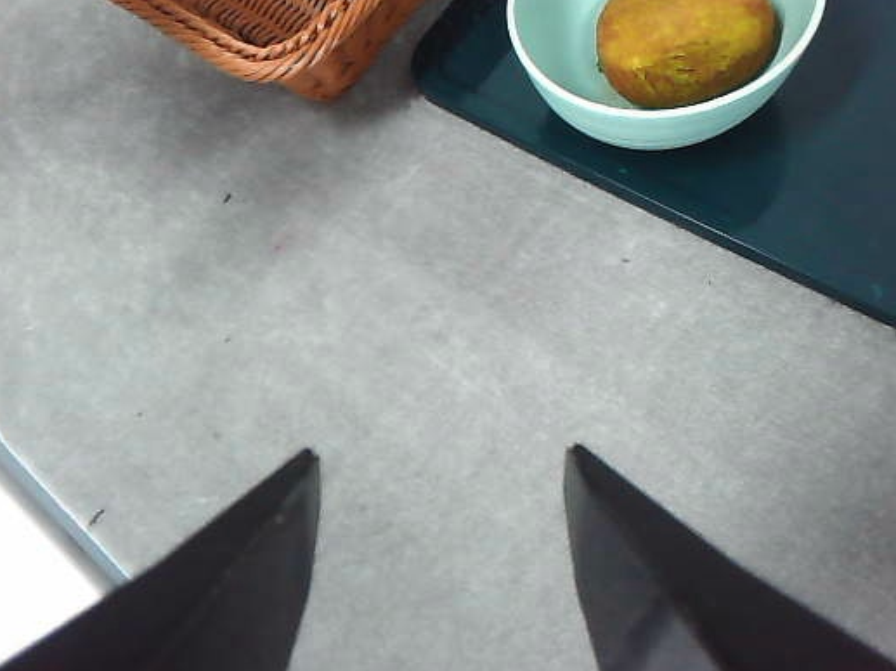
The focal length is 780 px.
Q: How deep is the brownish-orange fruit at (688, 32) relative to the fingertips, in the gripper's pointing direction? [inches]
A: That'd be 8.7 in.
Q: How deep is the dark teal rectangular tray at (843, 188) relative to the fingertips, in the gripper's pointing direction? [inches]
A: That'd be 8.0 in.
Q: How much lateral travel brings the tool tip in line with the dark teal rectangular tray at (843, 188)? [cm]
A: About 16.1 cm to the right, I think.
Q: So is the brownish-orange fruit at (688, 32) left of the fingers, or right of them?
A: Right, that's it.
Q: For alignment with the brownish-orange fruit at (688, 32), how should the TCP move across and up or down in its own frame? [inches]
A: It's 3.9 in to the right and 2.1 in up in the gripper's frame.
